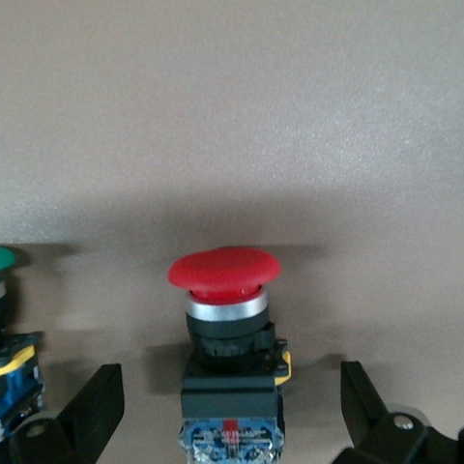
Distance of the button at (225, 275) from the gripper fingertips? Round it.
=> 2 in
